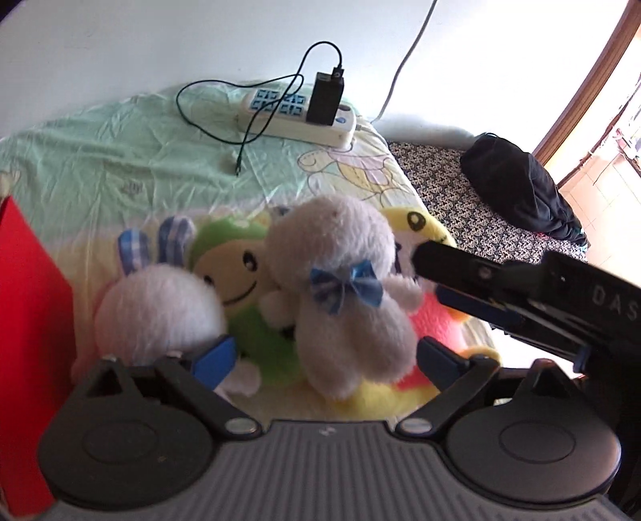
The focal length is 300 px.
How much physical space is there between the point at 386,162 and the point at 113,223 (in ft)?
1.199

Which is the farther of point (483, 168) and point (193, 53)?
point (483, 168)

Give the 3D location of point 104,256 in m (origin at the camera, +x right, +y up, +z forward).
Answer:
(-0.221, 0.010, 0.229)

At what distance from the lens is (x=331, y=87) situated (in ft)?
1.043

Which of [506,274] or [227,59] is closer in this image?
[506,274]

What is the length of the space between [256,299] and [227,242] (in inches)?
1.73

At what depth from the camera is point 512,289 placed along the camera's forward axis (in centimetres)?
9.3

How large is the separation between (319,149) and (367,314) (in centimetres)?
30.0

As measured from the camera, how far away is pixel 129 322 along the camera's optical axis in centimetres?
11.5

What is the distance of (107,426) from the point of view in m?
0.047

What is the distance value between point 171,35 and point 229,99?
0.543 feet

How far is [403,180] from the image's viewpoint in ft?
1.314

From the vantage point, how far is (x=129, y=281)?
127 millimetres

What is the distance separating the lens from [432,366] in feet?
0.370

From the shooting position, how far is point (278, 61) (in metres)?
0.442

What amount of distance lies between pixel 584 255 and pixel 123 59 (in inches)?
50.58

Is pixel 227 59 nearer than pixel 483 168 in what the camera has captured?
Yes

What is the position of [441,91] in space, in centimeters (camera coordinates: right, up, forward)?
(27.5, 43.5, 60.9)

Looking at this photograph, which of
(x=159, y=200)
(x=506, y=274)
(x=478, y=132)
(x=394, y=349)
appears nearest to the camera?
(x=506, y=274)

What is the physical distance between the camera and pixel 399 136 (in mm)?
707

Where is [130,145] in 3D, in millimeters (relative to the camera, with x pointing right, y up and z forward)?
(-272, 165, 313)

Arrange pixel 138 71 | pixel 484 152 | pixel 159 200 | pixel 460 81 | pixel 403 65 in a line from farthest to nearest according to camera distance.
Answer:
1. pixel 484 152
2. pixel 460 81
3. pixel 403 65
4. pixel 138 71
5. pixel 159 200

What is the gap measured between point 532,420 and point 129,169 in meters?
0.411
